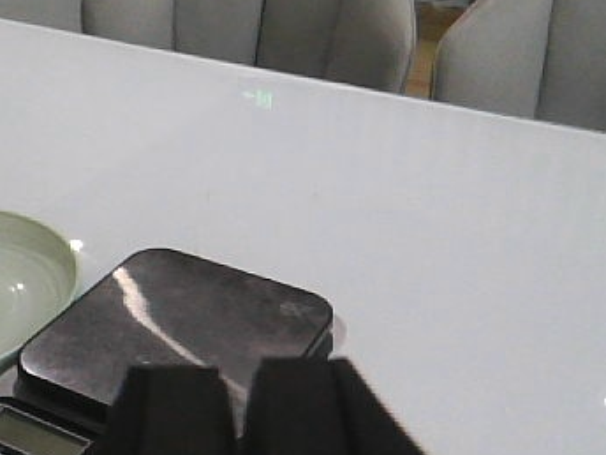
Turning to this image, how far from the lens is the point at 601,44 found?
1.102m

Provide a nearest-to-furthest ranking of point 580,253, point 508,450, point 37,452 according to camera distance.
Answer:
1. point 37,452
2. point 508,450
3. point 580,253

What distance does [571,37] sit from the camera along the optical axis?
1.105 metres

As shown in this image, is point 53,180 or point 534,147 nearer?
point 53,180

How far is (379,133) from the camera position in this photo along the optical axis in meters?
0.832

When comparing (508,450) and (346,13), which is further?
(346,13)

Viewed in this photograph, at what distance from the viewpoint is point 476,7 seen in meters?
1.093

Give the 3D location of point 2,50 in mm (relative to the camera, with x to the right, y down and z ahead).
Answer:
(-351, -207, 982)

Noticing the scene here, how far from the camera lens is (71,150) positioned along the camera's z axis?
0.758 m

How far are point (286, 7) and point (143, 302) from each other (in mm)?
822

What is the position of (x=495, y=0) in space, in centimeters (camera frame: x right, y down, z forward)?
(23.5, -27.8, 108.5)

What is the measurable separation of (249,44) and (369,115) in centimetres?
45.5

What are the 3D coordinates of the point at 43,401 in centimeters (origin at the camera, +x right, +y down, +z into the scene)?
(-13.2, 8.8, 43.6)

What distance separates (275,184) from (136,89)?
256 mm

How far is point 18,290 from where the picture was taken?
54.9cm

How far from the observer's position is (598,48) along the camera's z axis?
43.43 inches

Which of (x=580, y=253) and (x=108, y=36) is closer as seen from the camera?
(x=580, y=253)

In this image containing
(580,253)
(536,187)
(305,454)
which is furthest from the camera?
(536,187)

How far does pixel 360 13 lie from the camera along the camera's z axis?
3.734 ft

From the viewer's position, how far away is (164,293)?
0.504 metres

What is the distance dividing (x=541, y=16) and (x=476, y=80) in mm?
111

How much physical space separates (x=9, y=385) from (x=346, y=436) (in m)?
0.384

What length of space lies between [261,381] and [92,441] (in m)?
0.332
